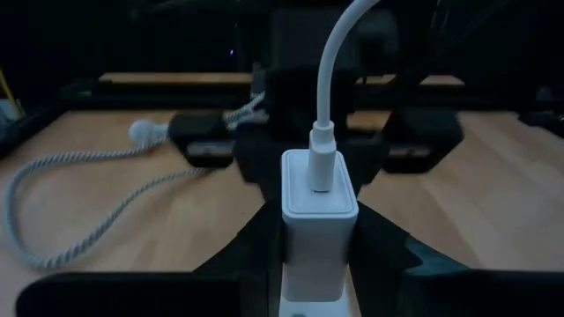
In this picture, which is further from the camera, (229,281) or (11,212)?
(11,212)

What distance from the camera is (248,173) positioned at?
18.0cm

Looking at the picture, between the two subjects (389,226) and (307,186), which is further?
(307,186)

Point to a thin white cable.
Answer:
[328,70]

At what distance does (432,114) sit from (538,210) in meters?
0.217

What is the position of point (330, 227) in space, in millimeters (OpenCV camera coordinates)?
(15, 21, 91)

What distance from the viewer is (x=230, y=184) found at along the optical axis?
0.303 meters

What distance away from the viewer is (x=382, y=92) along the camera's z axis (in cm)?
48.8

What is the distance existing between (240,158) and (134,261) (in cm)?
12.8

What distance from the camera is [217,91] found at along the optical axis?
1.609ft

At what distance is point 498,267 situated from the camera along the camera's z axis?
23.0 cm

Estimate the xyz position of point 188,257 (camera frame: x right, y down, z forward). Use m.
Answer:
(-0.077, 0.077, 0.226)

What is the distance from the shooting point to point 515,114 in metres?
0.489

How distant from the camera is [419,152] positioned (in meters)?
0.187

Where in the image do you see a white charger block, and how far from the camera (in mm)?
[319, 188], 97 mm

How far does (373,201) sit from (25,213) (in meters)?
0.331

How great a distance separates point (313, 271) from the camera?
0.344 feet

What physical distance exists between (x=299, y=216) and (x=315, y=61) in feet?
0.292

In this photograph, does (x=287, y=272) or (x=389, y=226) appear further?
(x=287, y=272)
